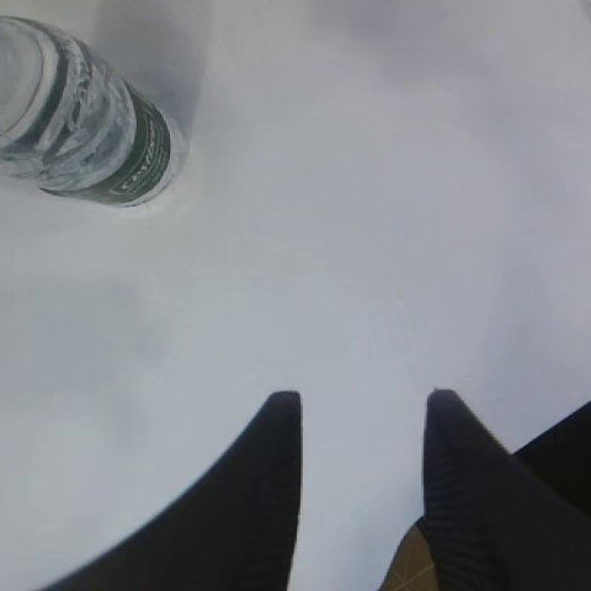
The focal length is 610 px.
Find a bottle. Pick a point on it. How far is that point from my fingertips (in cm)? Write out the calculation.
Where the fingertips would meet: at (363, 434), depth ~ 12.0 cm
Bottle: at (46, 111), depth ~ 21.3 cm
Forward = object depth - fingertip depth = 21.3 - 12.0 = 9.3 cm
Right of the fingertips ~ -10.9 cm
Down from the fingertips ~ -8.8 cm
Total distance = sqrt(forward**2 + right**2 + down**2) = sqrt(9.3**2 + (-10.9)**2 + (-8.8)**2) = 16.8 cm
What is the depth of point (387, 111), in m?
0.347
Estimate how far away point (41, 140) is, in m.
0.219
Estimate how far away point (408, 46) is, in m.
0.346
